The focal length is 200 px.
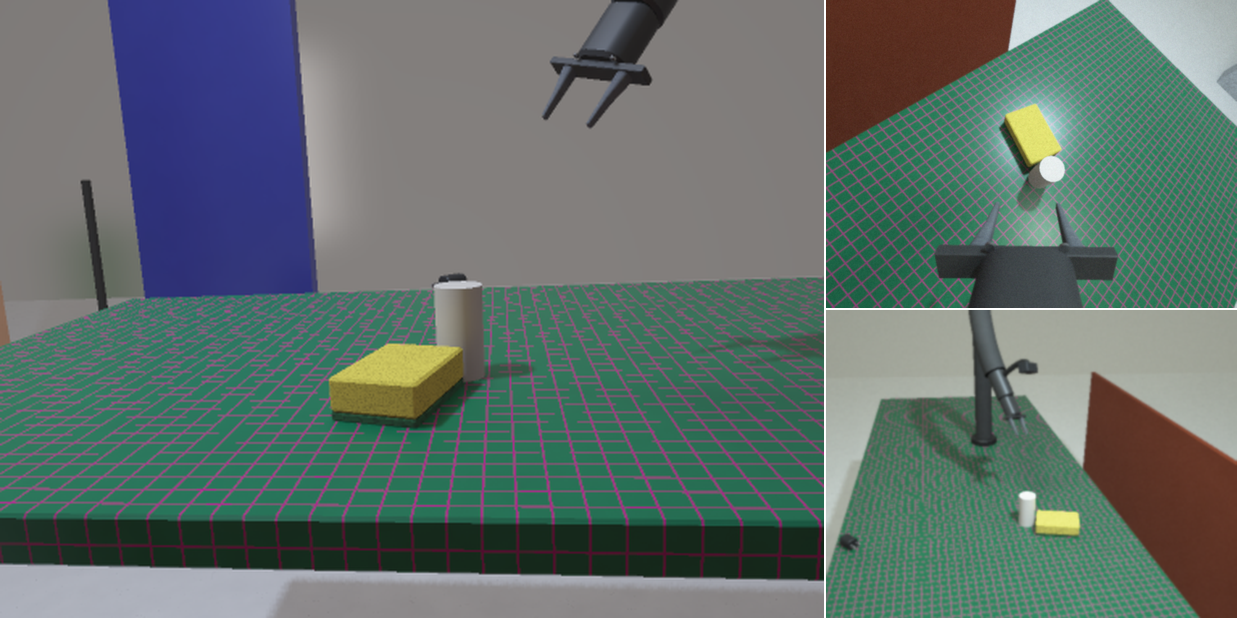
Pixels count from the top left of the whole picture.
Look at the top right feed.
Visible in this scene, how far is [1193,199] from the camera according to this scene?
1.375 ft

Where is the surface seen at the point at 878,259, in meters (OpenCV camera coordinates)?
(-0.208, 0.143, 0.265)

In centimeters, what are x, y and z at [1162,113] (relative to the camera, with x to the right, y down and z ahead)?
(31.8, -9.8, 47.3)

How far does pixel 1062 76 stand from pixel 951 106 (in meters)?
0.244

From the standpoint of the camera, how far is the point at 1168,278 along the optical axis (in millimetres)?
354

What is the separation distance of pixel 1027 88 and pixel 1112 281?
38.6cm

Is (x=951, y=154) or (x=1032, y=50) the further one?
(x=1032, y=50)

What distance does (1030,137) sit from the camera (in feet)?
1.108

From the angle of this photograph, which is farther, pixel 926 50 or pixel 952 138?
pixel 926 50

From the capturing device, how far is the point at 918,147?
1.047 ft

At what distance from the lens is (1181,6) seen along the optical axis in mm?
1889

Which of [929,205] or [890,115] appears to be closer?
[929,205]

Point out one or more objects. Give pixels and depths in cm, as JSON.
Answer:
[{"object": "sponge", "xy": [1031, 135], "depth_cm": 34.0}, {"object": "cylinder", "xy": [1047, 172], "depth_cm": 27.9}]

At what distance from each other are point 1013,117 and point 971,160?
0.337 feet

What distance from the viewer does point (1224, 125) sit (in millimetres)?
513

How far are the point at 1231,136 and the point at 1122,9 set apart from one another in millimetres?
1668

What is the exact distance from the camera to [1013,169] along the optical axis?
346 millimetres

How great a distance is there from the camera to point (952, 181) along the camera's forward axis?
0.316 meters
